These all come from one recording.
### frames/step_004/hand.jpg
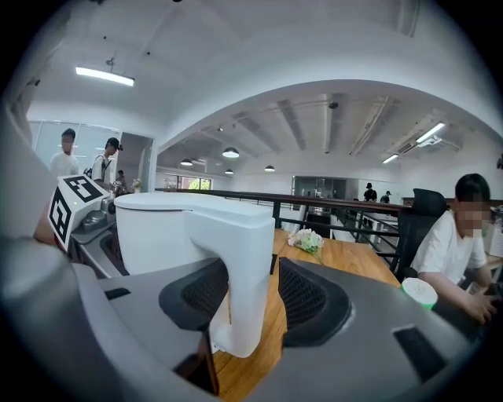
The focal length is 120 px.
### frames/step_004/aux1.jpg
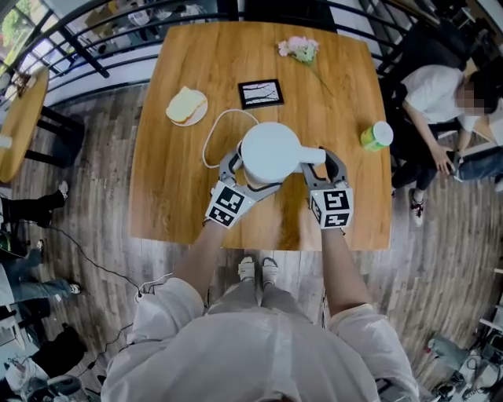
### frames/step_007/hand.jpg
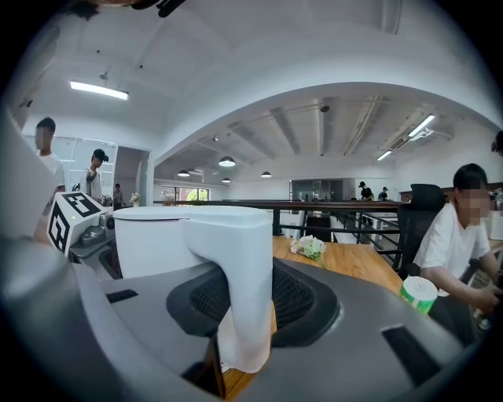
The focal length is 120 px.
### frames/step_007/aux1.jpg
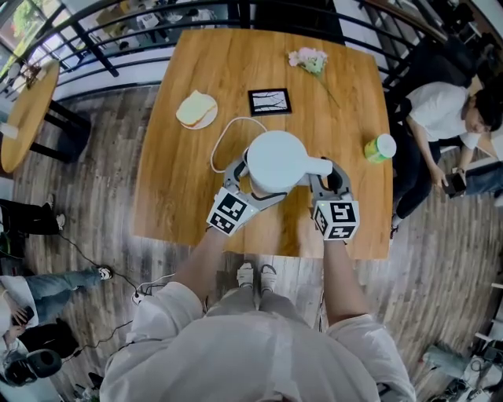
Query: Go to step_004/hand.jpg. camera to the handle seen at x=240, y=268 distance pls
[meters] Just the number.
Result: 0.08
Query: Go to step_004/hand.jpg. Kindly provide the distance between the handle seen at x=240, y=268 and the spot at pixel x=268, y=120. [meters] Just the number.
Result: 4.70
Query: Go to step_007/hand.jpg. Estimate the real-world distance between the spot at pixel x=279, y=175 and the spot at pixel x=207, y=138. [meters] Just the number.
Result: 4.02
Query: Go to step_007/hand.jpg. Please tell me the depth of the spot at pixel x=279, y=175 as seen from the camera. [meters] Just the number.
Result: 6.27
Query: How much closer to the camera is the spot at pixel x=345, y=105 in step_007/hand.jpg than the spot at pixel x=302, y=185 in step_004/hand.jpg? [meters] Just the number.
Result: 3.91
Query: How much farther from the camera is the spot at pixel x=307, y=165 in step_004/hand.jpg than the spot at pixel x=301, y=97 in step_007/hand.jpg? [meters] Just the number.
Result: 4.62
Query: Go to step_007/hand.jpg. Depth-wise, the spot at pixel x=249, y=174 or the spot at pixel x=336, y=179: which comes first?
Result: spot at pixel x=336, y=179
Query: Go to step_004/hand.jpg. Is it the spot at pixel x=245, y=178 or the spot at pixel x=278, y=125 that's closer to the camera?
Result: spot at pixel x=278, y=125
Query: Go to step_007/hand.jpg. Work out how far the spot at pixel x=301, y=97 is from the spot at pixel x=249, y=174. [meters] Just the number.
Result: 5.94
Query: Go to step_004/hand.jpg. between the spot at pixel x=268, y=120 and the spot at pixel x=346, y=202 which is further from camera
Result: spot at pixel x=268, y=120
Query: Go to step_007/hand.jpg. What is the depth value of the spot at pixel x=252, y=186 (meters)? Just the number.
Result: 6.81
